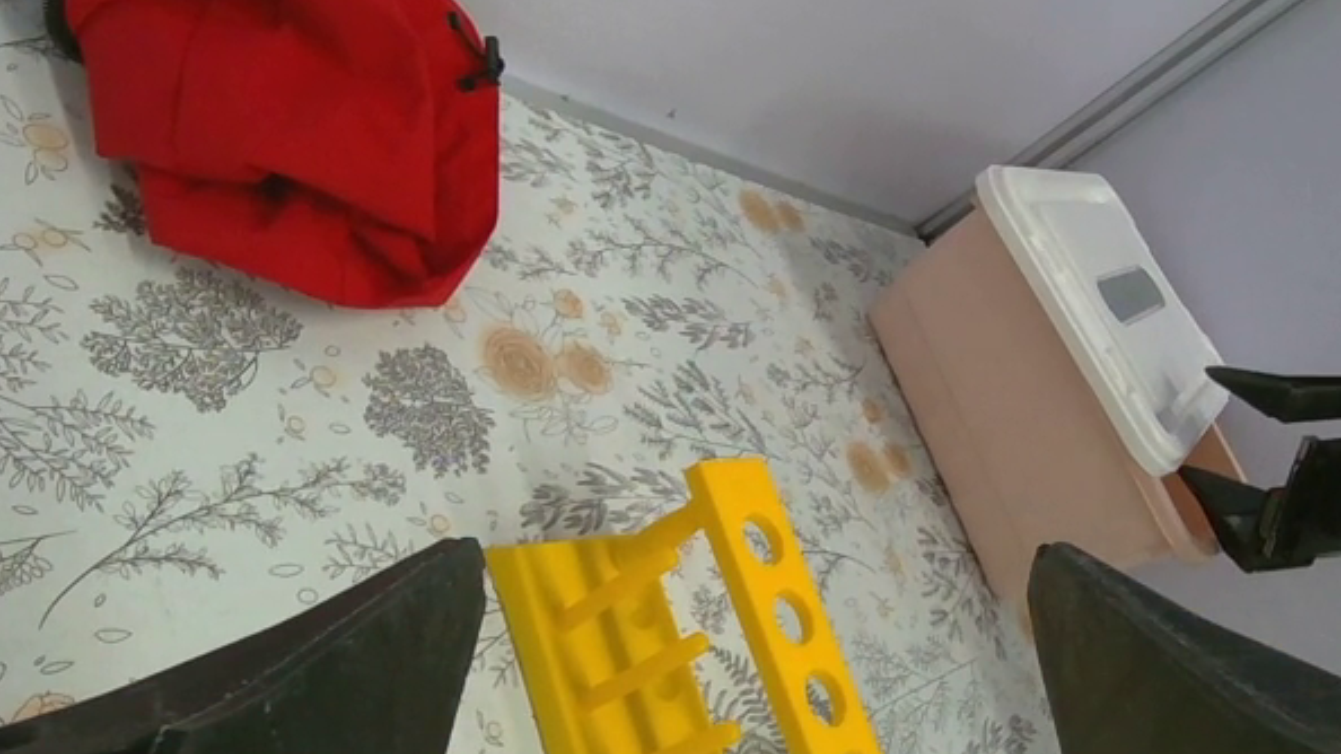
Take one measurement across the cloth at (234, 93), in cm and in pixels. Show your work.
Actual size ~ 15.6 cm
Edge pixels: (92, 81), (497, 117)
Size in pixels = sqrt((497 - 92)**2 + (117 - 81)**2) = 407 px
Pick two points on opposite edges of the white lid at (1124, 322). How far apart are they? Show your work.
Actual size ~ 20.6 cm
Edge pixels: (1033, 170), (1196, 441)
Size in pixels = sqrt((1196 - 1033)**2 + (441 - 170)**2) = 316 px
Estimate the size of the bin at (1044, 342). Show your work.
Actual size ~ 24.5 cm
Edge pixels: (977, 192), (1143, 560)
Size in pixels = sqrt((1143 - 977)**2 + (560 - 192)**2) = 404 px
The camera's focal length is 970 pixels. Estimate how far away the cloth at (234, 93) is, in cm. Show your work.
Depth = focal length * actual size / size in pixels = 970 * 15.6 / 407 = 37.2 cm
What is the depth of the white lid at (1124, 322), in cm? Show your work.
Depth = focal length * actual size / size in pixels = 970 * 20.6 / 316 = 63.2 cm
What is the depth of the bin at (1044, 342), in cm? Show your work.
Depth = focal length * actual size / size in pixels = 970 * 24.5 / 404 = 58.8 cm
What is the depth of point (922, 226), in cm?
95.1
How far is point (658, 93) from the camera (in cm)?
63.3
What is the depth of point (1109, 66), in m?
0.80
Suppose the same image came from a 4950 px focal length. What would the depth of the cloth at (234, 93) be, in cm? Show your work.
Depth = focal length * actual size / size in pixels = 4950 * 15.6 / 407 = 189.7 cm
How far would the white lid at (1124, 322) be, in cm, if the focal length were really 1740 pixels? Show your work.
Depth = focal length * actual size / size in pixels = 1740 * 20.6 / 316 = 113.4 cm
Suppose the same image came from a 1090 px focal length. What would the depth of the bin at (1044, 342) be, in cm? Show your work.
Depth = focal length * actual size / size in pixels = 1090 * 24.5 / 404 = 66.1 cm
